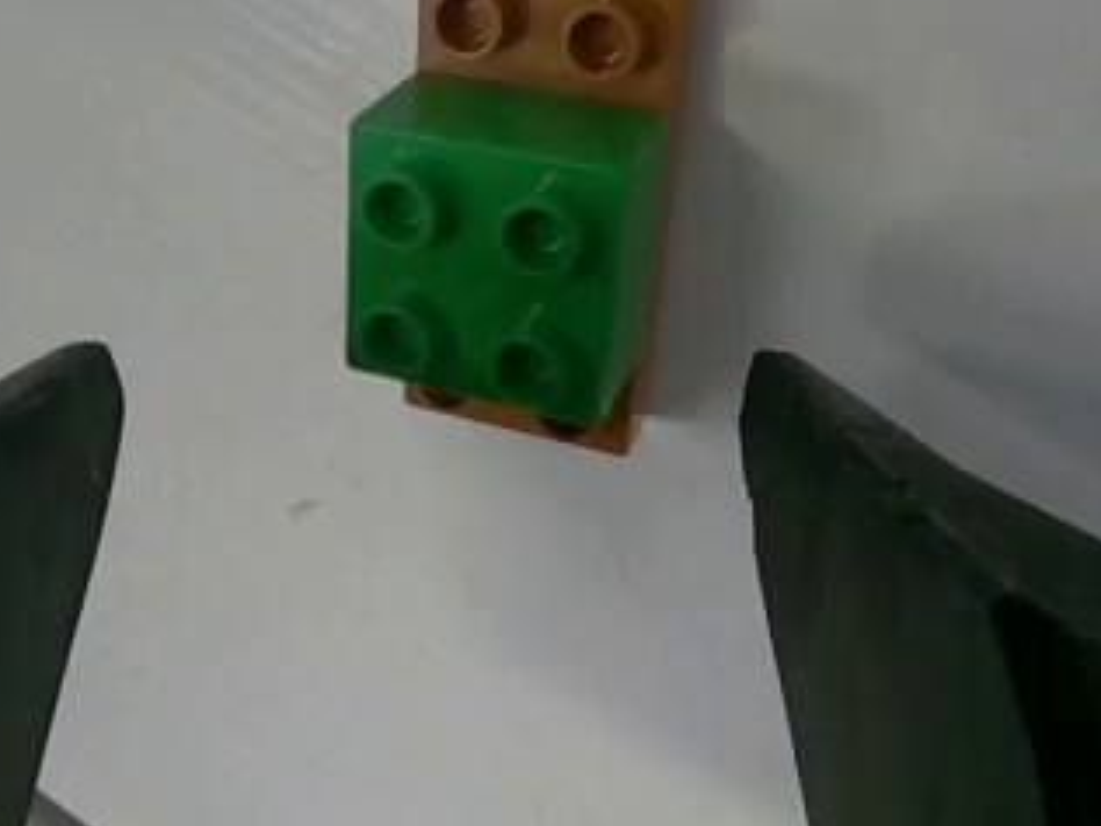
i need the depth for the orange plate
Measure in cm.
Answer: 16.3 cm
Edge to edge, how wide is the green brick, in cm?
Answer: 3.6 cm
